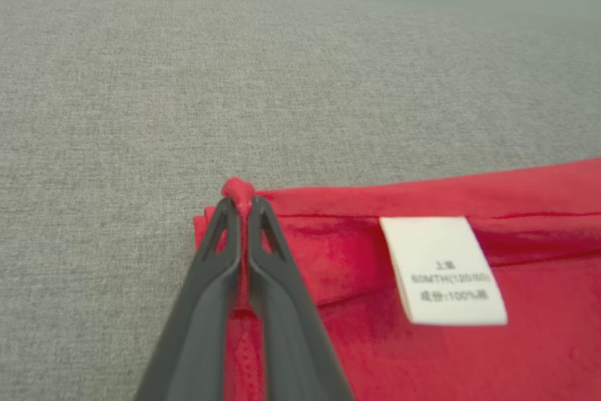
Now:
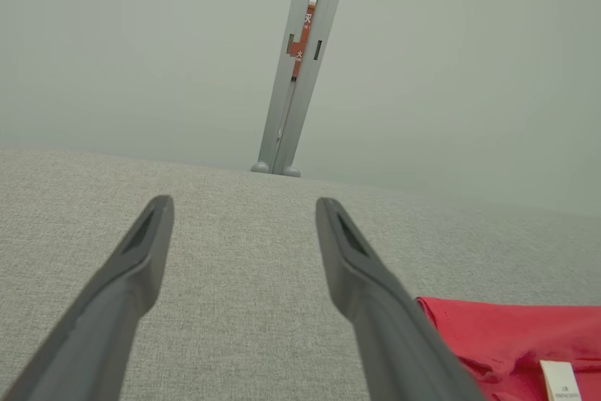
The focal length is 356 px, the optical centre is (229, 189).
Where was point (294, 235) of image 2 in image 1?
[304, 89]
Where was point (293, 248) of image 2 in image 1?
[304, 113]
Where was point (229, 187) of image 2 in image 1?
[196, 18]
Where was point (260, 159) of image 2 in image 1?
out of view
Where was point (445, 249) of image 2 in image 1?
[539, 93]
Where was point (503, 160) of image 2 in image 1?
out of view
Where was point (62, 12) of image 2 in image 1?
out of view
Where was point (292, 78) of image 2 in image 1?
out of view
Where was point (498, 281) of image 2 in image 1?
out of view
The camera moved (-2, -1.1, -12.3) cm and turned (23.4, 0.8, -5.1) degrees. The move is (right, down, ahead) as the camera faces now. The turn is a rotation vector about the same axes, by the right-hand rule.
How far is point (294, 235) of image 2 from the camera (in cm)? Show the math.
Match in image 1: (304, 89)
Lens distortion: small
Without the rotation = (304, 89) rotated by (-23.4, -0.8, 5.1) degrees = (299, 244)
Parallax in y = 244 − 235 = 9 px, too small to triangulate
Depth ≈ 32.1 cm
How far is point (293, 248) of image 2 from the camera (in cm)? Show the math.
Match in image 1: (304, 113)
Lens distortion: small
Without the rotation = (304, 113) rotated by (-23.4, -0.8, 5.1) degrees = (299, 267)
Parallax in y = 267 − 248 = 19 px
Pixels from centre = 267 − 189 = 78 px
Depth = (focal length × move down − pixels from centre × move ahead) ÷ parallax = (356 × (-1.1) − 78 × (-12.3)) ÷ 19 = (-391.6 − (-959.4)) ÷ 19 = 567.8 ÷ 19 = 29.9 cm
